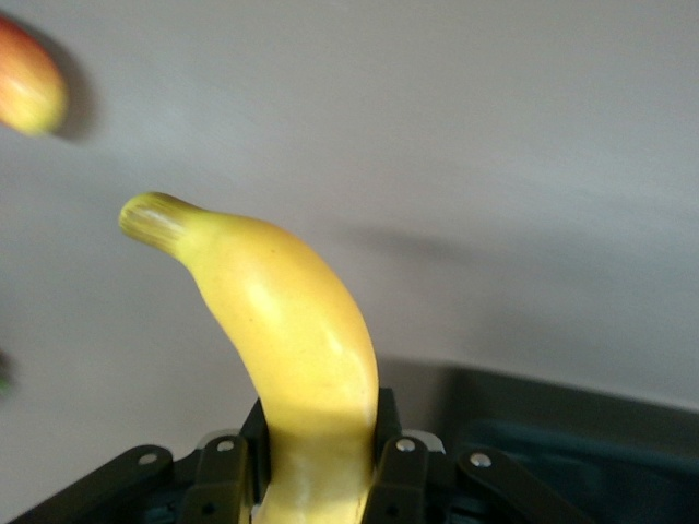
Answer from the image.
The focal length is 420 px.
Find the depth of the mango at pixel (27, 76). -> about 265 mm
Find the depth of the surface at (318, 264). -> about 137 mm
Find the depth of the surface at (134, 214). -> about 136 mm
Find the depth of the yellow banana at pixel (286, 328). -> about 124 mm
Find the depth of the surface at (360, 175). -> about 308 mm
